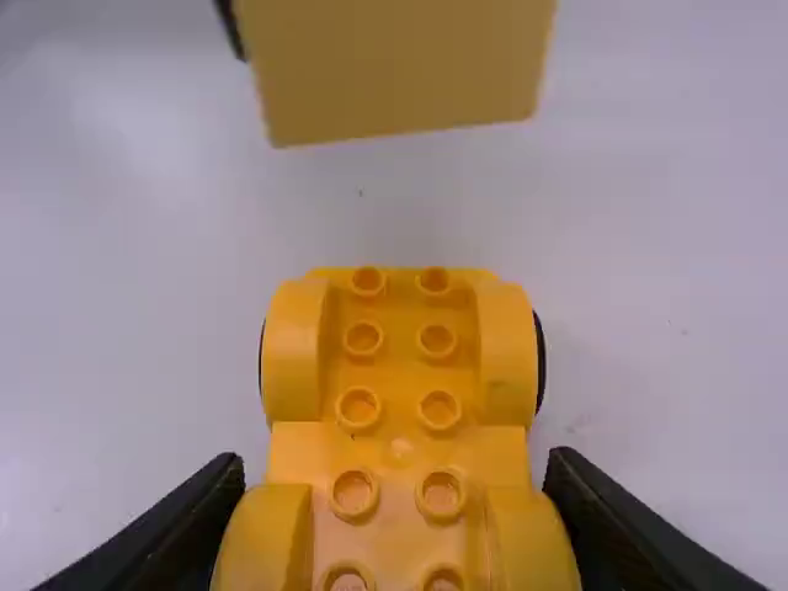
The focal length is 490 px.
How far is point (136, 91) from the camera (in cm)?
22.4
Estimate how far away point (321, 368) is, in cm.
9.6
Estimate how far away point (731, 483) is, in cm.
10.7
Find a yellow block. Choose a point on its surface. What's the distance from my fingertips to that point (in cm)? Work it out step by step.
Where the fingertips would meet: pixel (398, 478), depth: about 9.5 cm
Yellow block: pixel (346, 68), depth: about 4.8 cm
Forward = object depth - fingertip depth = 4.8 - 9.5 = -4.7 cm
Right of the fingertips: about -0.6 cm
Down from the fingertips: about -5.8 cm
Straight-line distance = sqrt(forward^2 + right^2 + down^2) = sqrt((-4.7)^2 + (-0.6)^2 + (-5.8)^2) = 7.5 cm
